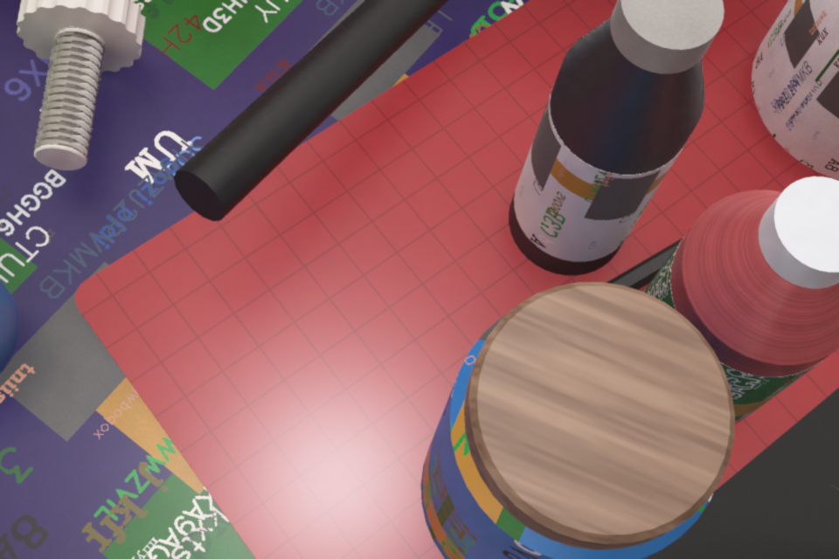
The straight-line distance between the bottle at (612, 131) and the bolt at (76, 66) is 21.1 centimeters.
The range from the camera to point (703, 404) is 32.0 centimeters.
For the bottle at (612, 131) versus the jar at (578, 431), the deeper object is the bottle.
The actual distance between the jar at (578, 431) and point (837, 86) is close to 20.5 centimeters.
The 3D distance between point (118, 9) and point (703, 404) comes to 27.1 centimeters.
